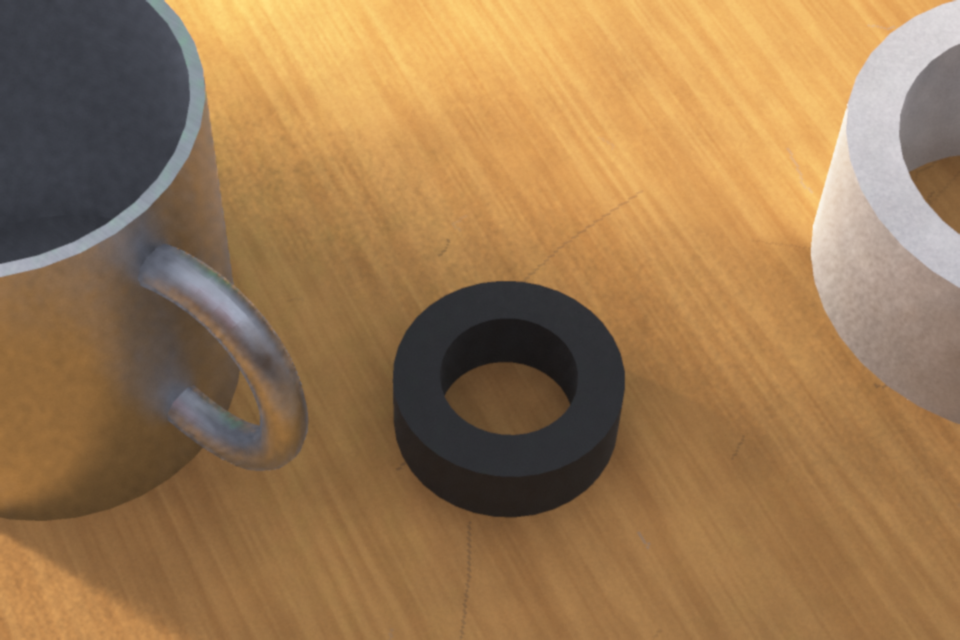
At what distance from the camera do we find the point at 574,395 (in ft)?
1.461

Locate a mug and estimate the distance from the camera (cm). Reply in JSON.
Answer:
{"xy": [106, 295], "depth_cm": 37.3}

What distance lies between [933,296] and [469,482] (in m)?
0.113

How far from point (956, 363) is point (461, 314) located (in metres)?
0.116

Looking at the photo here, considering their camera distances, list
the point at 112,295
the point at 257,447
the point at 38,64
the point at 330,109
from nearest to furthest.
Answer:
the point at 112,295, the point at 257,447, the point at 38,64, the point at 330,109

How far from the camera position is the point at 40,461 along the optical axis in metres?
0.411

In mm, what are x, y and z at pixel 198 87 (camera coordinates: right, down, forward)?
(-57, -47, 382)

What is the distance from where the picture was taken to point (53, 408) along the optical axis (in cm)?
39.5

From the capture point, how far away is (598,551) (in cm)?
43.1

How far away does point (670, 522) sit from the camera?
1.431 feet

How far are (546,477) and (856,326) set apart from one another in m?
0.090

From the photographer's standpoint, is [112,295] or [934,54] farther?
[934,54]

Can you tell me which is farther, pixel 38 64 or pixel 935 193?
pixel 935 193

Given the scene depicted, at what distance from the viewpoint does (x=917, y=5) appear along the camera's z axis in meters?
0.531

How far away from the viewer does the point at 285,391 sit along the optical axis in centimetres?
37.7

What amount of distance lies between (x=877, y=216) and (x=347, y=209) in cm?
13.7

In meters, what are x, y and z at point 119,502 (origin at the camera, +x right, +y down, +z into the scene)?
(-0.083, 0.042, 0.434)

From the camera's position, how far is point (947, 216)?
1.604ft
